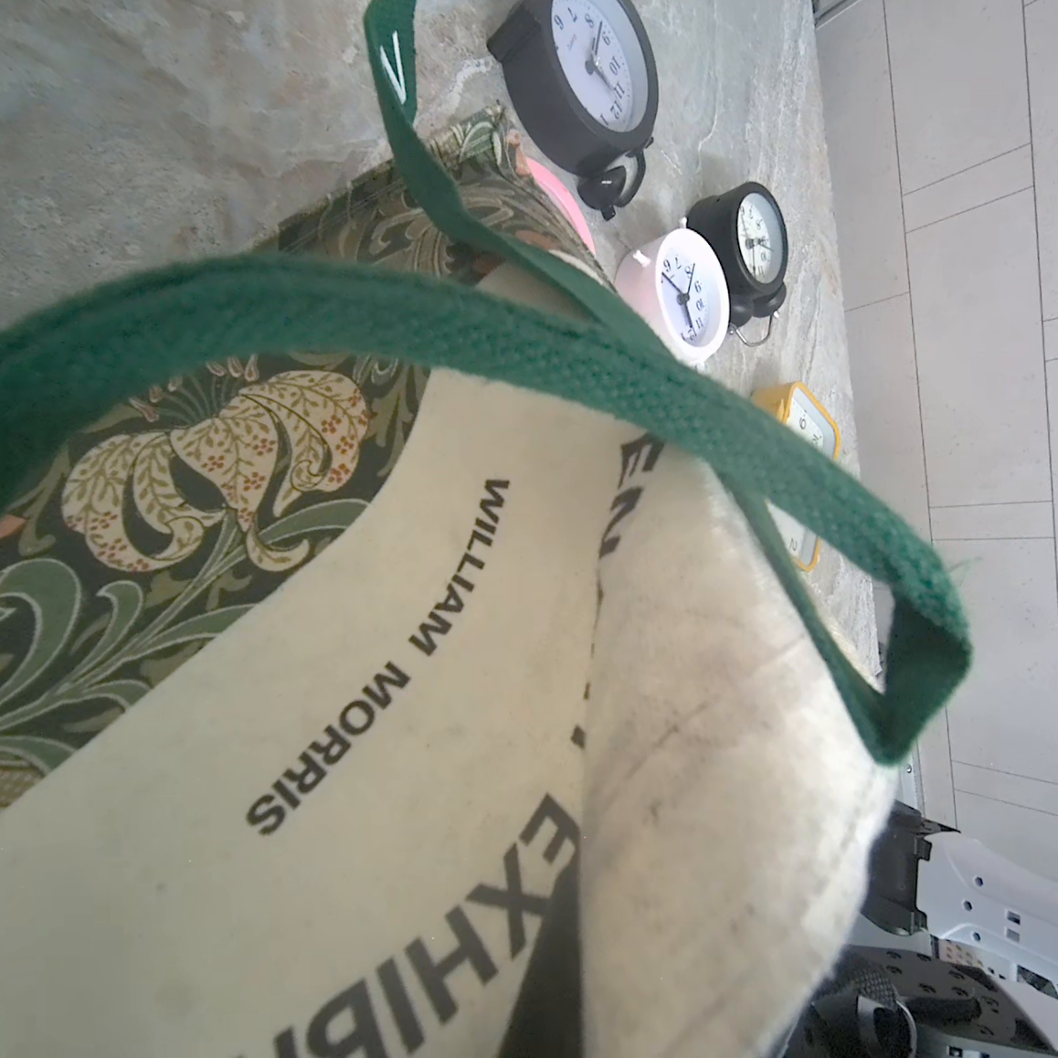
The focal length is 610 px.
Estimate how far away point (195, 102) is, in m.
0.276
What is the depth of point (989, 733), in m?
0.718
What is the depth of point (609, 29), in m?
0.423
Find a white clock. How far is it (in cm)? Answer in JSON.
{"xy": [671, 287], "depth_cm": 46.7}
